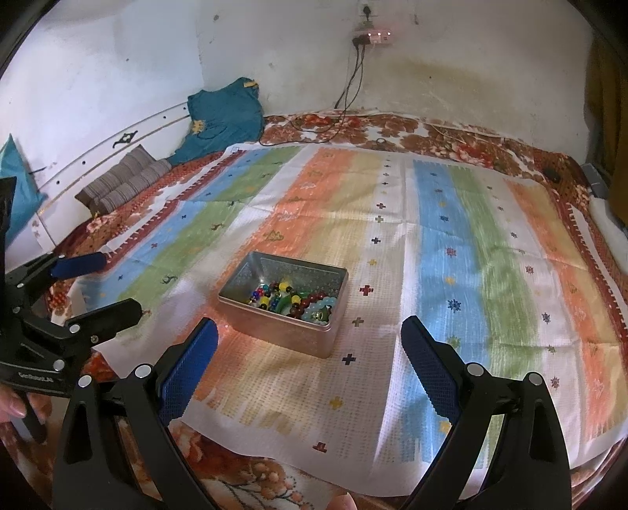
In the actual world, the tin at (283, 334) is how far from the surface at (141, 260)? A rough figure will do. 382 mm
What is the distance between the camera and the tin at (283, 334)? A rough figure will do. 264 mm
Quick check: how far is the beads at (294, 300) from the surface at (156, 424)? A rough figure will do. 274 mm
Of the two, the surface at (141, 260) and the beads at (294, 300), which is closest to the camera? the beads at (294, 300)
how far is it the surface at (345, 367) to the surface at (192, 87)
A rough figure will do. 1505 mm
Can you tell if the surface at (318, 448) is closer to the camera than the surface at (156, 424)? no
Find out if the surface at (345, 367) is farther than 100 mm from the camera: yes
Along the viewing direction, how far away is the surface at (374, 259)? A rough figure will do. 392 mm
